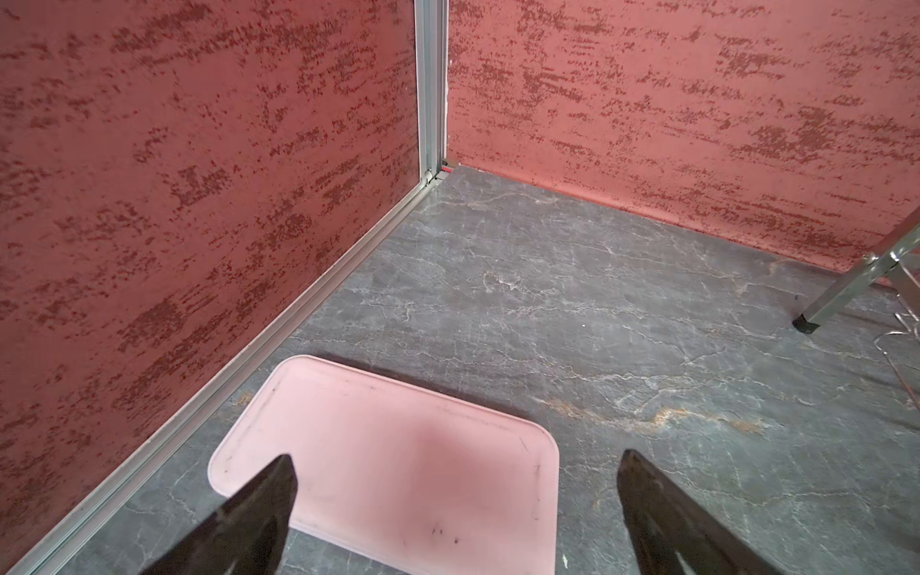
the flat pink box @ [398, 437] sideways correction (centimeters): left: 3
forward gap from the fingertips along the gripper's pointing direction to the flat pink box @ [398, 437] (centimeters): 8
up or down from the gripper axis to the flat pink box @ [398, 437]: down
